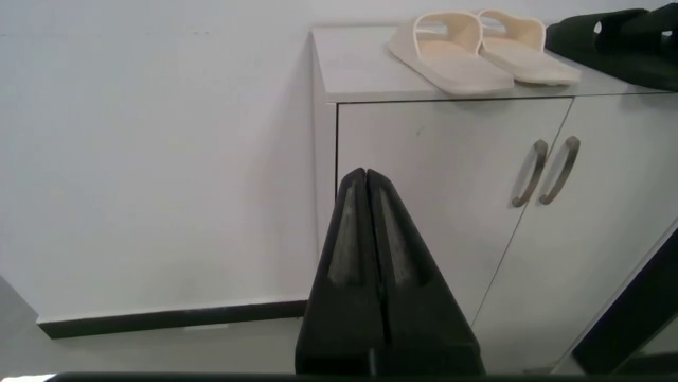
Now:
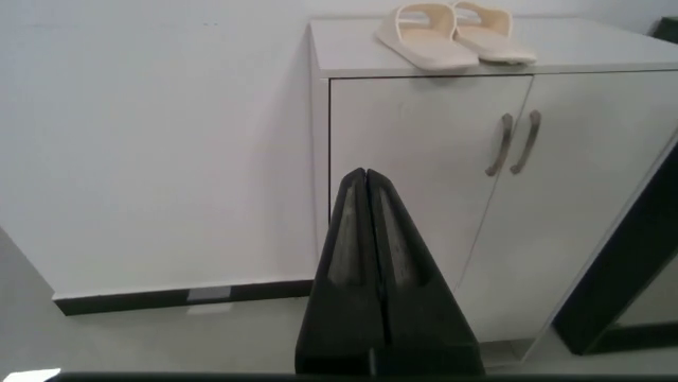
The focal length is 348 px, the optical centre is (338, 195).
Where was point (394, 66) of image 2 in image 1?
[413, 88]
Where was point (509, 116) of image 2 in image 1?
[542, 142]
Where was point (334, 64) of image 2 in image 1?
[341, 86]
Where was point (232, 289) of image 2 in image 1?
[228, 310]
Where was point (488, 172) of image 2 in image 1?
[515, 202]
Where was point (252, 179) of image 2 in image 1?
[249, 198]
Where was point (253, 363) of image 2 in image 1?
out of view
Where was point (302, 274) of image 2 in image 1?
[300, 294]
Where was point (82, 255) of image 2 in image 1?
[67, 277]
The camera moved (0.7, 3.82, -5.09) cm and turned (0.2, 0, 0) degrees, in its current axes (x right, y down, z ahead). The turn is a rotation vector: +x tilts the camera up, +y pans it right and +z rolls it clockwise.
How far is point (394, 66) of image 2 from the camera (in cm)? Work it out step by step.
Match in image 1: (413, 88)
Lens distortion: small
Corrected for the turn = (413, 88) rotated by (-0.2, 0, 0) degrees = (413, 89)
Parallax in y = 89 − 66 = 23 px
Pixels from centre = 89 − 195 = -106 px
Depth = (focal length × move down − pixels from centre × move ahead) / parallax = (348 × 3.82 − (-106) × (-5.09)) / 23 = (1329.36 − 539.54) / 23 = 789.82 / 23 = 34.3 cm
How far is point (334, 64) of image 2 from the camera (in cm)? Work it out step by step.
Match in image 1: (341, 86)
Lens distortion: small
Corrected for the turn = (341, 86) rotated by (-0.2, 0, 0) degrees = (341, 87)
Parallax in y = 87 − 64 = 23 px
Pixels from centre = 87 − 195 = -108 px
Depth = (focal length × move down − pixels from centre × move ahead) / parallax = (348 × 3.82 − (-108) × (-5.09)) / 23 = (1329.36 − 549.72) / 23 = 779.64 / 23 = 33.9 cm
